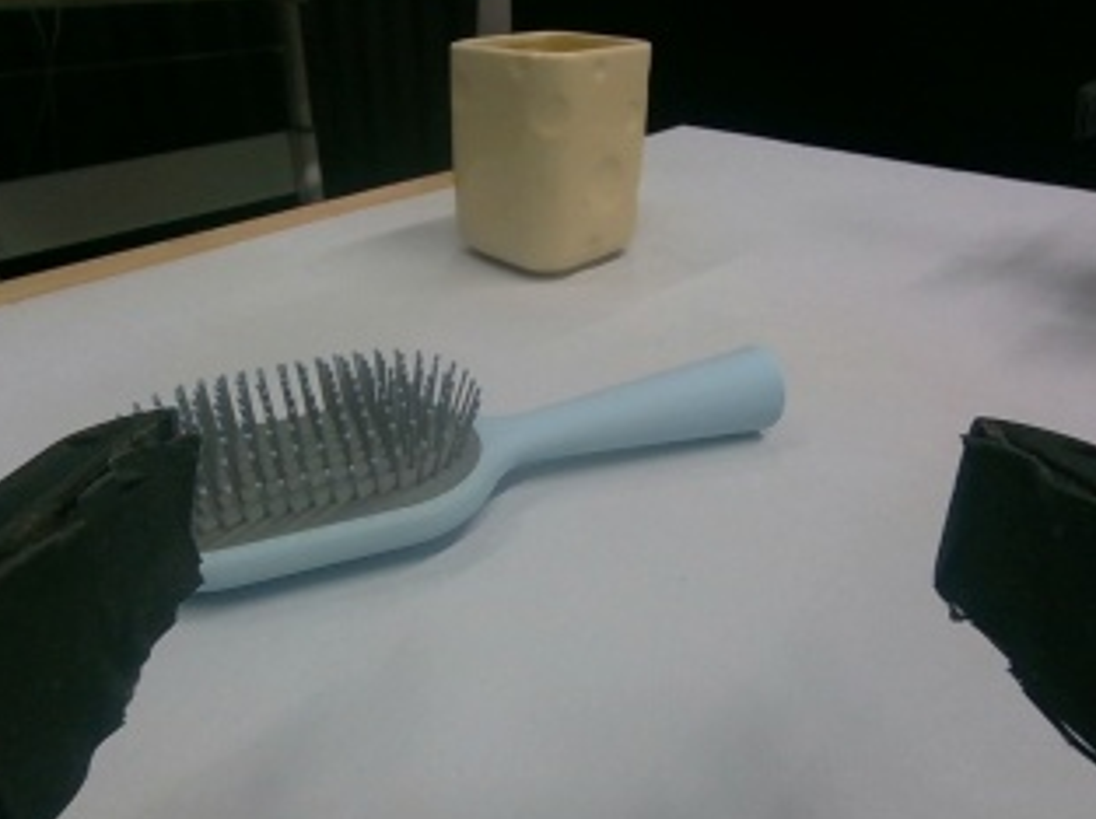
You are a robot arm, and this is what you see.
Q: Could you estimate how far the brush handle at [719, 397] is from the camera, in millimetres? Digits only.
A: 261
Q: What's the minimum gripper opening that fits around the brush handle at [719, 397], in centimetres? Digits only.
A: 2.3
